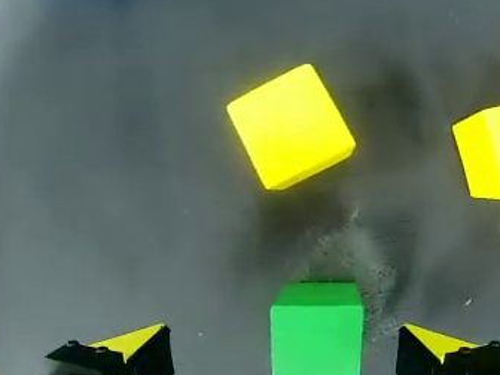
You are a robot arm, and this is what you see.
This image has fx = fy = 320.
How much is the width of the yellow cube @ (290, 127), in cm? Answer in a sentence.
A grasp on the yellow cube @ (290, 127) requires a jaw opening of about 3.0 centimeters.
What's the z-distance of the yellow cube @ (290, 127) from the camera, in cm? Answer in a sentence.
The estimated depth of the yellow cube @ (290, 127) from the camera is 8.9 centimeters.
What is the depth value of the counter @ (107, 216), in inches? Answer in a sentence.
The depth of the counter @ (107, 216) is 5.2 inches.
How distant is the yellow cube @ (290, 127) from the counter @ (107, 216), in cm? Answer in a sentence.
The distance of the counter @ (107, 216) from the yellow cube @ (290, 127) is about 10.1 centimeters.
